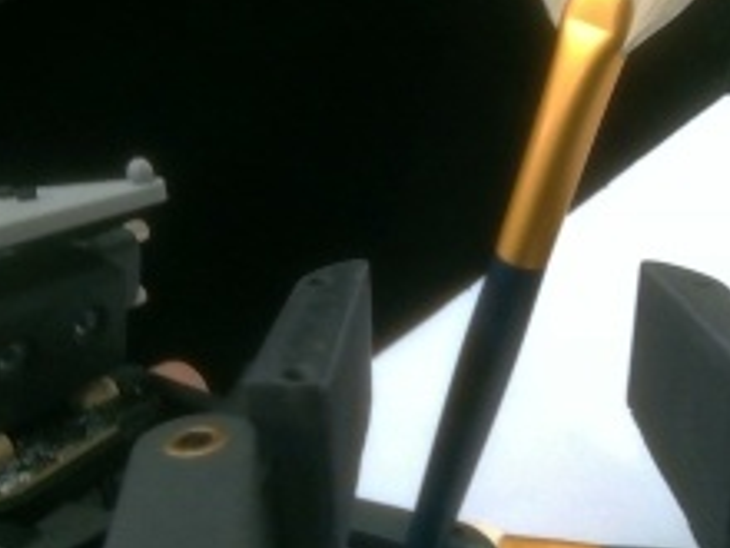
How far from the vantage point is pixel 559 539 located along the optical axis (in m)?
0.284

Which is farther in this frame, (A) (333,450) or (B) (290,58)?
(B) (290,58)

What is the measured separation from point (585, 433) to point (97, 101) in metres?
0.730

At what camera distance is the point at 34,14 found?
83.4 cm

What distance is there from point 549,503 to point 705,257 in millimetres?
165

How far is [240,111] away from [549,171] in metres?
0.832

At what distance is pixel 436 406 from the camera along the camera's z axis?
0.395m

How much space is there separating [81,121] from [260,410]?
0.874 metres

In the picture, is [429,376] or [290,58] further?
[290,58]

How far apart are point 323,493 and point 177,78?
2.826 feet

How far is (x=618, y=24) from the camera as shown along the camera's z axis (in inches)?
3.34

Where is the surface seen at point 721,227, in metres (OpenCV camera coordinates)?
(0.198, -0.026, 0.382)

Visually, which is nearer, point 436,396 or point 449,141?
point 436,396

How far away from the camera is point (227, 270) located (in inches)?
36.30

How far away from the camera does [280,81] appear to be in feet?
2.900

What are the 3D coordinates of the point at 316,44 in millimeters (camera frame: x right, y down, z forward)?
(-56, -278, 882)

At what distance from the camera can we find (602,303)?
0.387 m

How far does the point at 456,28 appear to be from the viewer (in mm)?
910

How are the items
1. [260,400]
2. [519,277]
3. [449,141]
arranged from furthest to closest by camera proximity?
1. [449,141]
2. [519,277]
3. [260,400]

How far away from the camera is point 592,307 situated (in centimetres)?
39.0

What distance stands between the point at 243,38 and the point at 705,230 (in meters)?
0.636

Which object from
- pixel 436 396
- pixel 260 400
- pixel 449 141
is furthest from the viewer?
pixel 449 141

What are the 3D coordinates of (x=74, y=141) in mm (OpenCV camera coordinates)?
(-333, -154, 868)
